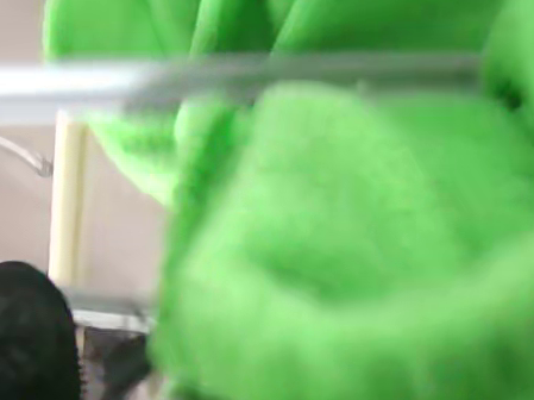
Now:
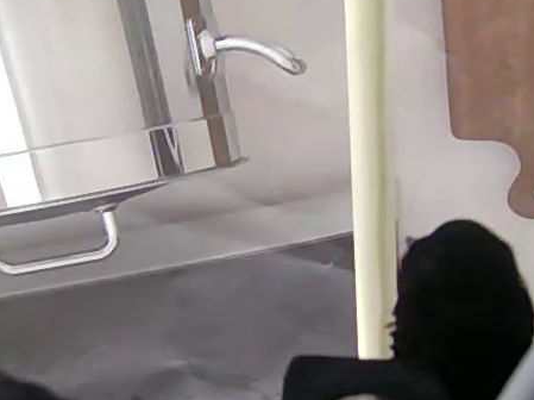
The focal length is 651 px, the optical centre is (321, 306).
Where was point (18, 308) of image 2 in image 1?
out of view
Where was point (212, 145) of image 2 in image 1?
out of view
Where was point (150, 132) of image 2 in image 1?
out of view
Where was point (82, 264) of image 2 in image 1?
out of view
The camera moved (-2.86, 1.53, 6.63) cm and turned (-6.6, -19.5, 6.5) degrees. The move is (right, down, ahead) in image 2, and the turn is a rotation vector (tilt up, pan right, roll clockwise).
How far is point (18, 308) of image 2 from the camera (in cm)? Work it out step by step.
Same point in image 1: out of view, so can't triangulate
Depth ~ 45.2 cm
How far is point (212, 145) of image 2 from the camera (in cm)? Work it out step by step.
Same point in image 1: out of view, so can't triangulate
Depth ~ 43.7 cm
